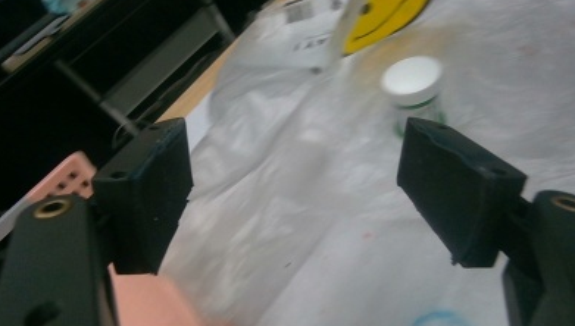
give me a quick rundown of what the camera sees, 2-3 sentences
A small clear, greenish container with a white lid stands on a crinkled whitish plastic sheet, beyond the black gripper jaws. A yellow and black printed design shows at the top, and there's a pink item with holes at the left. Part of a blue curved shape is just in frame at the bottom.

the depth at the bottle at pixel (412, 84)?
approximately 0.228 m

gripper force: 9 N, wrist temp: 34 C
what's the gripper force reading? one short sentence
The gripper force reads 9 N.

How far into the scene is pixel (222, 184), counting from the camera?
approximately 0.330 m

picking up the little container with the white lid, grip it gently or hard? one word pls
Gently

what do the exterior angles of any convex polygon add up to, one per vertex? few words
360 degrees

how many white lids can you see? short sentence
There is one white lid.

